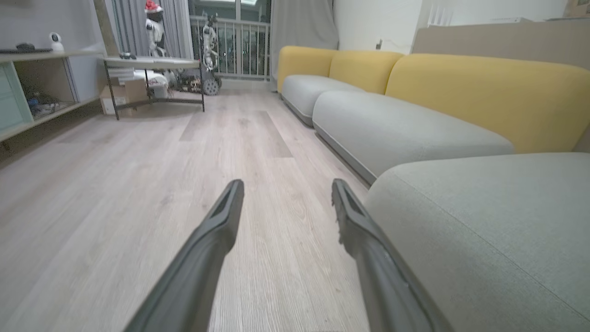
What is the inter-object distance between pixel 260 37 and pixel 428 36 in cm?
255.5

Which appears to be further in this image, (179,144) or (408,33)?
(408,33)

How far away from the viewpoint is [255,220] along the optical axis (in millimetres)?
877

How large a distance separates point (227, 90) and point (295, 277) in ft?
10.424

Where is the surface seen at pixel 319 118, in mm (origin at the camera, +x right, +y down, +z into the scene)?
(195, -300, 1712)

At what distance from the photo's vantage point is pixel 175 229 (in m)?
0.802

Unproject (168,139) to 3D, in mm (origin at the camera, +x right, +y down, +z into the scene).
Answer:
(-862, -133, 1549)

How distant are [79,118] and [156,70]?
1.326m

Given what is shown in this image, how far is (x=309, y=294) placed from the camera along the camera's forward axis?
2.030 ft

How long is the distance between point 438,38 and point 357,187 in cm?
143.7

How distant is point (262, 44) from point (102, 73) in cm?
236.2

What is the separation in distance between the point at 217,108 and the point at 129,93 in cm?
76.9

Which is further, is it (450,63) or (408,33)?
(408,33)

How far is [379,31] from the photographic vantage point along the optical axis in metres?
2.412

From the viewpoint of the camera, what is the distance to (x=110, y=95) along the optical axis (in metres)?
1.794

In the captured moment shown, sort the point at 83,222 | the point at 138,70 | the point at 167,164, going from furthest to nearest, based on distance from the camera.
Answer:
1. the point at 138,70
2. the point at 167,164
3. the point at 83,222

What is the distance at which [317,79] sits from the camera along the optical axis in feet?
7.692

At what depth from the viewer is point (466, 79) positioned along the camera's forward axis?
1205mm

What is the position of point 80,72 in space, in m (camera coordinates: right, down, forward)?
(-1.527, -0.615, 1.549)

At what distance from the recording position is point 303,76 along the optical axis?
8.318 ft

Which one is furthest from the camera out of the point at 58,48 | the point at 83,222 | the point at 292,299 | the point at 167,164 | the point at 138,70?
the point at 138,70

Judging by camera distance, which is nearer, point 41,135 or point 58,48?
point 41,135

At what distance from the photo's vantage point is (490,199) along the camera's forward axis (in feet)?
1.484
